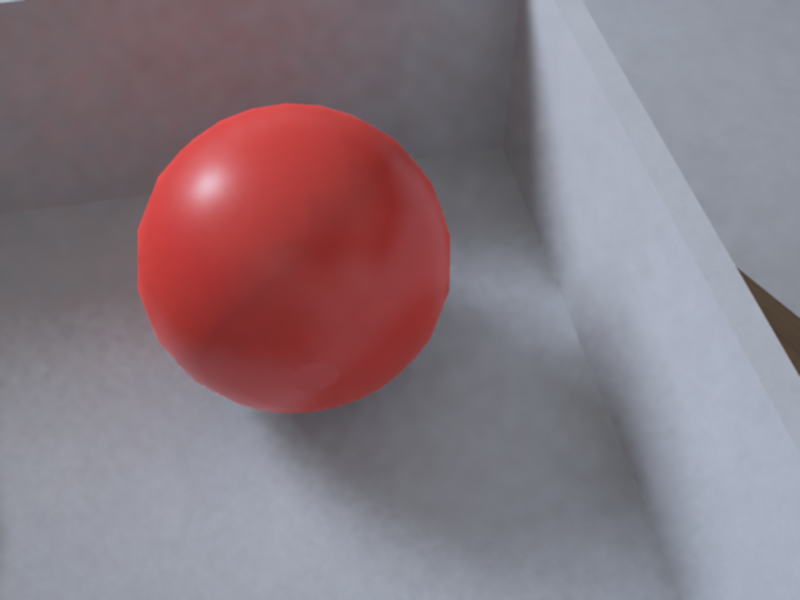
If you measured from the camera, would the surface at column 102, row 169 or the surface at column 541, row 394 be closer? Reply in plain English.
Closer: the surface at column 541, row 394
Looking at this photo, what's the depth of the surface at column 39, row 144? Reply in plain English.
Around 260 millimetres.
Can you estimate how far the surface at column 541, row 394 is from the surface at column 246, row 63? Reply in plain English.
It's about 126 millimetres.
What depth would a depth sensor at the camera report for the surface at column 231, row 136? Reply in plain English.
Depth: 190 millimetres.
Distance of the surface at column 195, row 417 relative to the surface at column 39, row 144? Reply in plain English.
About 99 millimetres apart.
